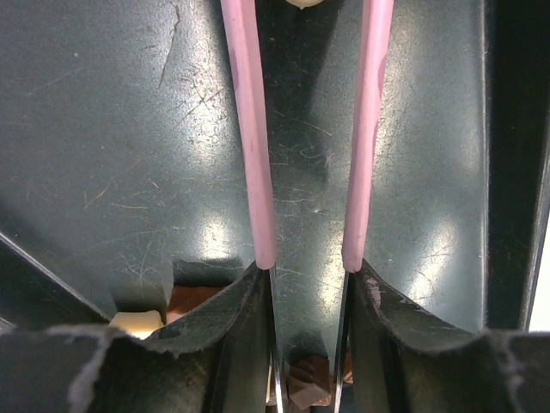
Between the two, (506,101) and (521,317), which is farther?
(521,317)

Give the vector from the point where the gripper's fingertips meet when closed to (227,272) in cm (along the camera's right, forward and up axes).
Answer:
(-3.8, 4.7, -1.5)

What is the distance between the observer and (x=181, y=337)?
2.67 inches

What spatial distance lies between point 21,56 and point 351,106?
0.11 meters

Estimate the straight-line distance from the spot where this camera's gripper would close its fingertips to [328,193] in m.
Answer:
0.03

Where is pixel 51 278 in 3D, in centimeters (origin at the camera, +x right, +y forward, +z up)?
(-10.8, 19.2, -3.5)

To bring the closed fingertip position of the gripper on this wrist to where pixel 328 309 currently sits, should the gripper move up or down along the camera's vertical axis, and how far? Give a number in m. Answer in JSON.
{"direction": "down", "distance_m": 0.042}

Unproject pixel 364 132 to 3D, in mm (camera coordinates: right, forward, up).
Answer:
(24, 98, 20)

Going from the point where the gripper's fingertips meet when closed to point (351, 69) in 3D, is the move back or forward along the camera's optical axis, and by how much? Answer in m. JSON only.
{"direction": "back", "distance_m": 0.022}

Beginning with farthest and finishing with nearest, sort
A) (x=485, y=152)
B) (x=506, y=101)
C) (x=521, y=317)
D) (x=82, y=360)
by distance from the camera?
(x=521, y=317), (x=485, y=152), (x=506, y=101), (x=82, y=360)

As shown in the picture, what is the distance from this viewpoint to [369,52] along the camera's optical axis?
9.3cm

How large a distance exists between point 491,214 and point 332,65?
109 mm

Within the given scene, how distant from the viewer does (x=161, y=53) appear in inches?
4.87

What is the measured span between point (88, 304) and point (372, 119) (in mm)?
182

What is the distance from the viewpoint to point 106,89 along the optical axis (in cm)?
13.2

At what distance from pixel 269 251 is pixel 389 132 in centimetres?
6.7

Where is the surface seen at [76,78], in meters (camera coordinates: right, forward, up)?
(-0.065, 0.129, 0.042)

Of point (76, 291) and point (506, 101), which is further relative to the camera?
point (76, 291)

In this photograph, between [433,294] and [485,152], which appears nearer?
[485,152]

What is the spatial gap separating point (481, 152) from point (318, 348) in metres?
0.17

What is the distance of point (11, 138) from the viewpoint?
0.14 metres

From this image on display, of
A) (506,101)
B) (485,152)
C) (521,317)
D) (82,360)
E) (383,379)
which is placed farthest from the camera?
(521,317)

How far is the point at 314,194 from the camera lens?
16.3 centimetres

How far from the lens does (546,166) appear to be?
0.412 feet

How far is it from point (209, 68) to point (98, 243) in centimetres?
10.1

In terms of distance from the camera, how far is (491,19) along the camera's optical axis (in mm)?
112

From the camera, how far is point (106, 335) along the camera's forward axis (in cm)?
3.6
